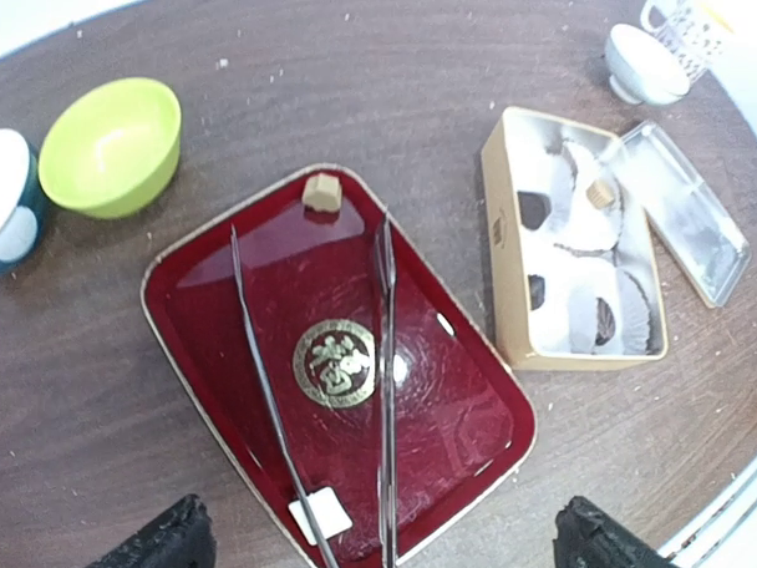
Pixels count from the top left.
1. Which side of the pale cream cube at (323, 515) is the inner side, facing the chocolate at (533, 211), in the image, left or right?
Right
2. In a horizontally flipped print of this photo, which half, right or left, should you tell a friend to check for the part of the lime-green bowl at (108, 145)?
Right
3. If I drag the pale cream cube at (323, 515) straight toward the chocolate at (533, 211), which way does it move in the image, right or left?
Right
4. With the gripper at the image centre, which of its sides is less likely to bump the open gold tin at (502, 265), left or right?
Left
